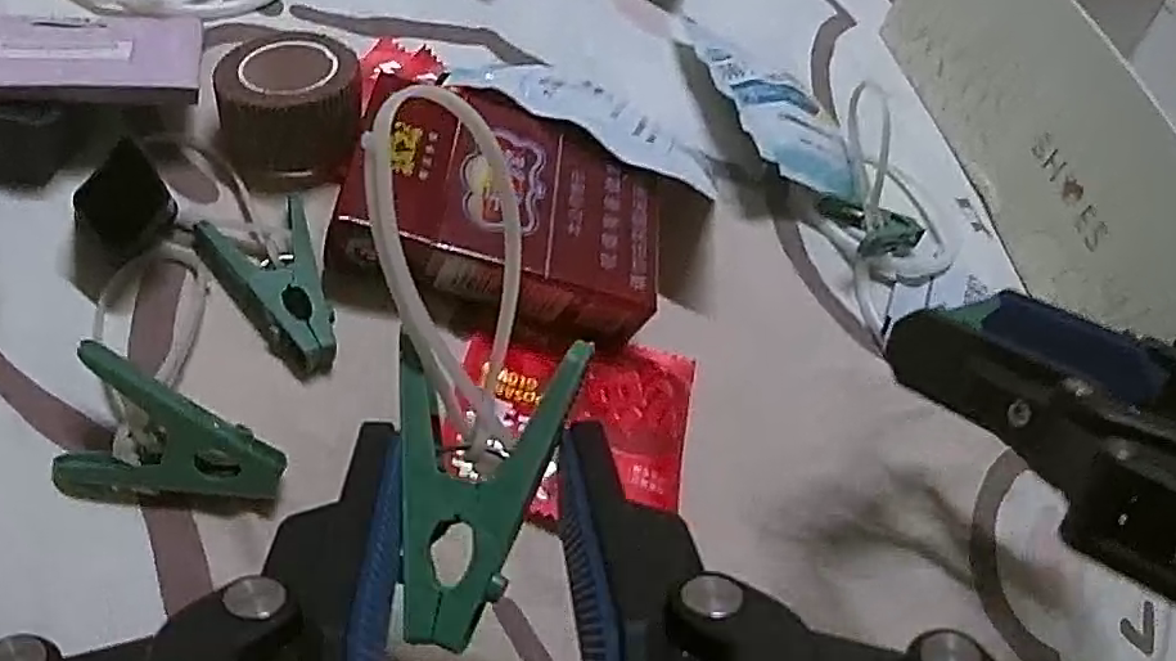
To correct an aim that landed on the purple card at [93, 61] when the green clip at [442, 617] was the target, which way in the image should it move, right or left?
Right

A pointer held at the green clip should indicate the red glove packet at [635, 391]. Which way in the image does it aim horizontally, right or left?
Right

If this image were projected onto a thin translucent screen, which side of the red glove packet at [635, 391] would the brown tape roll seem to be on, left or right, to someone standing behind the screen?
Right

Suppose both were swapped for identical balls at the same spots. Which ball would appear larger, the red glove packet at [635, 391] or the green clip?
The green clip

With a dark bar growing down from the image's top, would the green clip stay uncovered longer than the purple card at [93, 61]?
Yes

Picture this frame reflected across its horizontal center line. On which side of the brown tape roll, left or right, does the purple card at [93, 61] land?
Left

